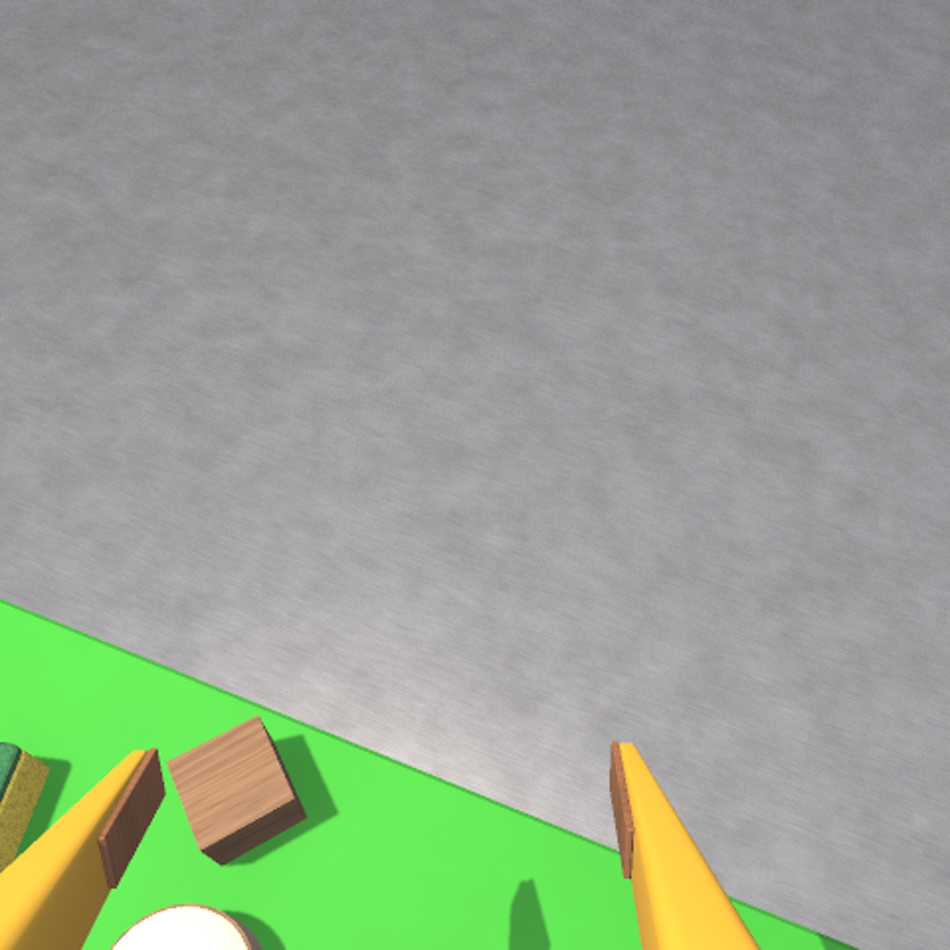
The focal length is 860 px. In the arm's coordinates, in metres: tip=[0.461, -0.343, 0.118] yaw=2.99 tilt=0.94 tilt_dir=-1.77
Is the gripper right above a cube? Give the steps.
Cube: at (236, 792)
Where the gripper would land if lowered straight down: (417, 897)
Offset right in the picture ≈ -0.069 m
Offset up in the picture ≈ 0.032 m
Picture right, in the arm's axes = (cos(yaw), sin(yaw)) = (cos(2.99), sin(2.99)) = (-0.989, 0.151)
Picture up, in the arm's axes = (-sin(yaw), cos(yaw)) = (-0.151, -0.989)
Move = offset right · picture right + offset up · picture up = -0.069 · (-0.989, 0.151) + 0.032 · (-0.151, -0.989) = (0.063, -0.042) m
Target = tip + move = (0.461, -0.343) + (0.063, -0.042) = (0.524, -0.385) m
Length of the move = √(0.063² + (-0.042)²) = 0.076 m
Lined up (within 0.02 m)? 0.076 ≥ 0.02, so no
